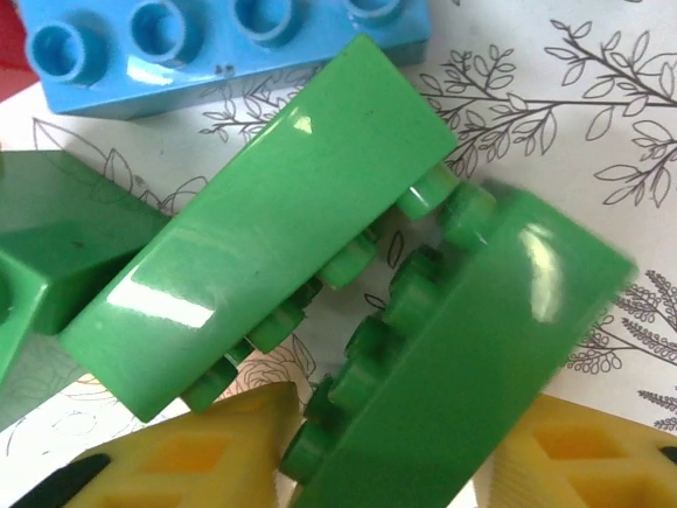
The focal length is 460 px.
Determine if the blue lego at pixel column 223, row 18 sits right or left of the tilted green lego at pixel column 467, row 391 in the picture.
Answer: Left
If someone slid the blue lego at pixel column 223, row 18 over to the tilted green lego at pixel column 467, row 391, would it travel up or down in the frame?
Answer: Down
